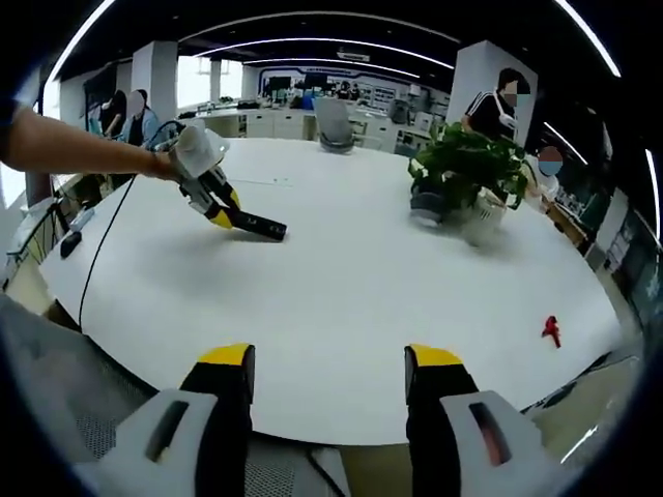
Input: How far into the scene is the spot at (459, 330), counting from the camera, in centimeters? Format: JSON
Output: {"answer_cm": 29.1}
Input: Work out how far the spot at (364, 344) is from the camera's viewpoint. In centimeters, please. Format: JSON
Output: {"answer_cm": 26.8}
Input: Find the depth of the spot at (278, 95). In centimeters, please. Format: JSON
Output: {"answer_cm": 394.3}
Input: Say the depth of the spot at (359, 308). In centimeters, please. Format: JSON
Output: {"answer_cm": 31.3}
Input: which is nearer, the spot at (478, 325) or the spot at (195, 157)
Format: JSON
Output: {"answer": "spot at (195, 157)"}
